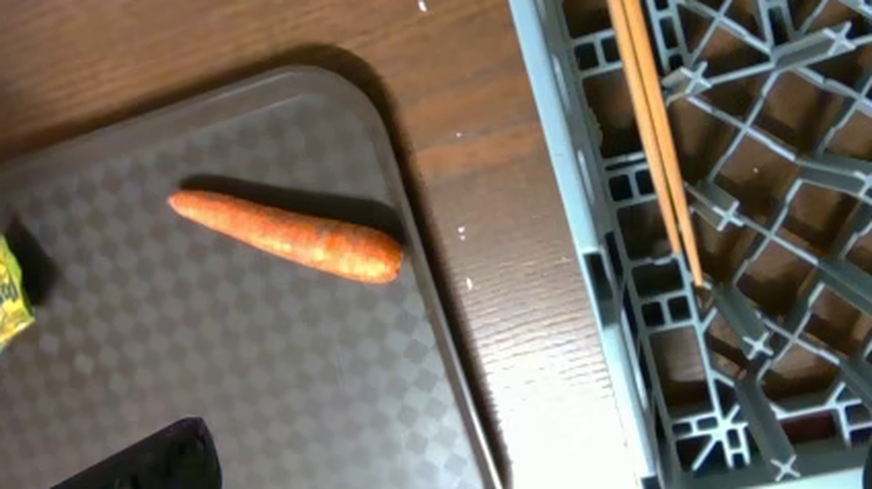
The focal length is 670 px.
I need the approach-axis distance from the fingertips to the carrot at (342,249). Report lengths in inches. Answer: approximately 9.4 in
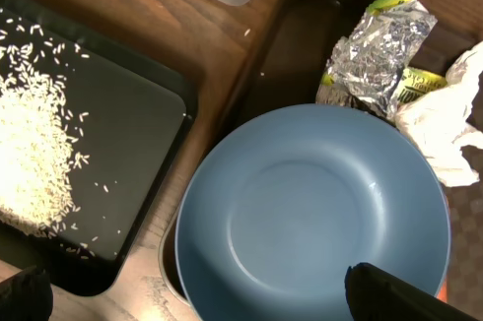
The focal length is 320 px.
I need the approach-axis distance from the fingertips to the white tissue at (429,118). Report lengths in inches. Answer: approximately 6.6 in
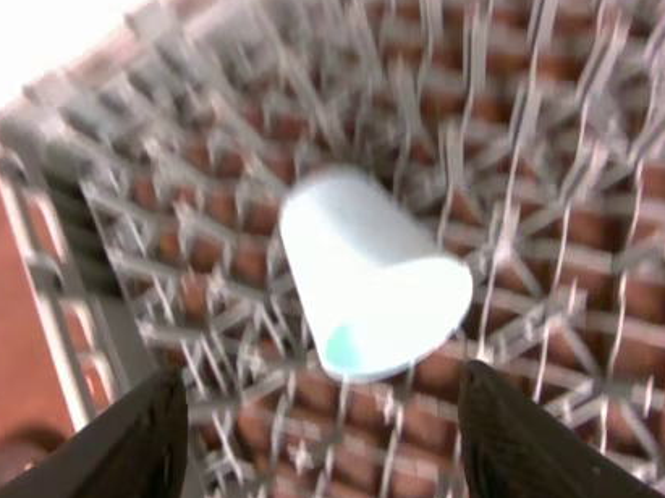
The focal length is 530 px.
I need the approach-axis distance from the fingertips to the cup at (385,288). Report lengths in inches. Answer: approximately 4.7 in
